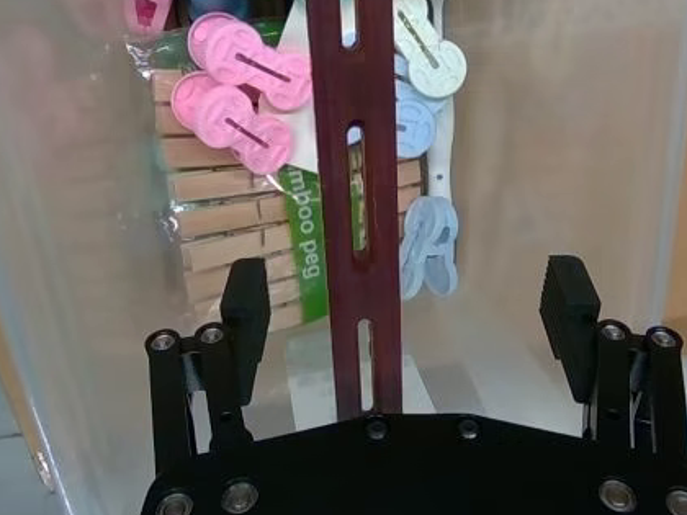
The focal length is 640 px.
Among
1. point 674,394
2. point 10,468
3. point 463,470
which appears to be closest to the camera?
point 463,470

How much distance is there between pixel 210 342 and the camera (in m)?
0.155

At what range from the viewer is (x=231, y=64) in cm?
25.2

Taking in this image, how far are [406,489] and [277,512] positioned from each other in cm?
2.2

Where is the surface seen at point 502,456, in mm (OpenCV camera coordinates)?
(29, 36, 118)

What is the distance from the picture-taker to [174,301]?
34.6 centimetres

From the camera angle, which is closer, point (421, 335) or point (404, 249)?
point (404, 249)

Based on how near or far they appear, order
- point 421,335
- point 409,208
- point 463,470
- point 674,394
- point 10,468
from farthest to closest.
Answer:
point 10,468, point 421,335, point 409,208, point 674,394, point 463,470

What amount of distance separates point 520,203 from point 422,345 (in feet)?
0.334

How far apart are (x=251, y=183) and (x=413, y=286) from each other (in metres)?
0.097

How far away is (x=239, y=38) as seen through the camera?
24.8 cm

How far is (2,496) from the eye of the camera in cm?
103.2

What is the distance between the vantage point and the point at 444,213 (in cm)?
31.9

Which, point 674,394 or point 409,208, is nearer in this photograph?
point 674,394

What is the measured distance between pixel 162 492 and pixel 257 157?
182mm

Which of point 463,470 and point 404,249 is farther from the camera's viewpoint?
point 404,249

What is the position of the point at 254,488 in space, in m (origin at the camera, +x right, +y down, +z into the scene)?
(-0.015, 0.040, 0.115)

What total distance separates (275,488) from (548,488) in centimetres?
4.7

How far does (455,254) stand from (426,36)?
134 mm

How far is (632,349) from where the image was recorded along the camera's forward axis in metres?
0.150

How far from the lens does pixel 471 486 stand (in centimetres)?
11.3

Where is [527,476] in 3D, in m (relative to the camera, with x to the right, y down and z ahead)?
(0.032, 0.038, 0.114)

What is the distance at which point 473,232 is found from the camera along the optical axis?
1.191 feet
